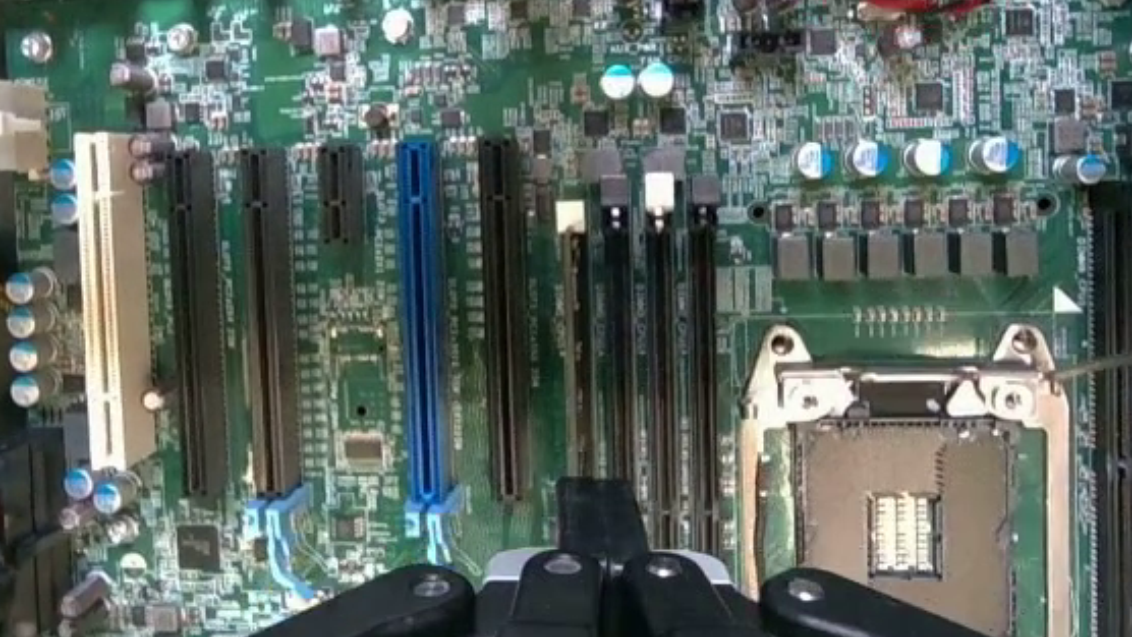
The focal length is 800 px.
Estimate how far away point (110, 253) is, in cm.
20.0
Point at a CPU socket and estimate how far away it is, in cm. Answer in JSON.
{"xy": [900, 497], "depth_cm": 19.5}
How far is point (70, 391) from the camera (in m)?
0.218
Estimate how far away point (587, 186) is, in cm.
20.1
